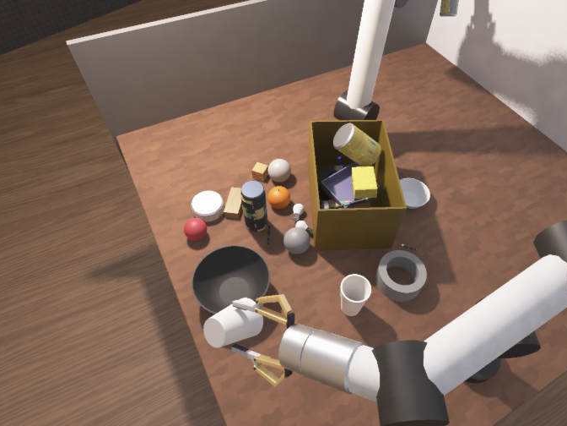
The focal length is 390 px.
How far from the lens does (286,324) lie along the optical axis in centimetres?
59.6

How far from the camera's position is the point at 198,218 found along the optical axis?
3.462ft

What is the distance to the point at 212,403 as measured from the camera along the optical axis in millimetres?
1636

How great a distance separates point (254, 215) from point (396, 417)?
61.0cm

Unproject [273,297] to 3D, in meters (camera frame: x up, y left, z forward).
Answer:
(-0.129, 0.015, 0.607)

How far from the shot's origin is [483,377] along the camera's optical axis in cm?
77.6

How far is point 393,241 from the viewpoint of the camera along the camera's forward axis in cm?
97.6

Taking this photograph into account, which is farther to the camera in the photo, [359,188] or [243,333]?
[359,188]

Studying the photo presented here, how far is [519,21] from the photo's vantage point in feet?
3.904

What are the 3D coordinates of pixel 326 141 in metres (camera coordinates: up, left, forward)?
(0.200, -0.122, 1.099)

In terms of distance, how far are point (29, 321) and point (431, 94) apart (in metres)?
1.983

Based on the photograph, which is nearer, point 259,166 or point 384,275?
point 384,275

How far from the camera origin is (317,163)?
46.06 inches

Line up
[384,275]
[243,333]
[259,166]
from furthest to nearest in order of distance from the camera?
[259,166], [384,275], [243,333]

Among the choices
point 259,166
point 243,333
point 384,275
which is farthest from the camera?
point 259,166

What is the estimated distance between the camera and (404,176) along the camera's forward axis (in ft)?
3.772

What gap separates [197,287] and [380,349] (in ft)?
1.676

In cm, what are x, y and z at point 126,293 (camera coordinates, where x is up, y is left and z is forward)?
(-38.7, 74.9, 193.9)

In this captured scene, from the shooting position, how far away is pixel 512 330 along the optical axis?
468 mm

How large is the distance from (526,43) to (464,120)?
287mm

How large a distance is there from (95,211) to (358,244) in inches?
69.00

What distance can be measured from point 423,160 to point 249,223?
57.8 centimetres
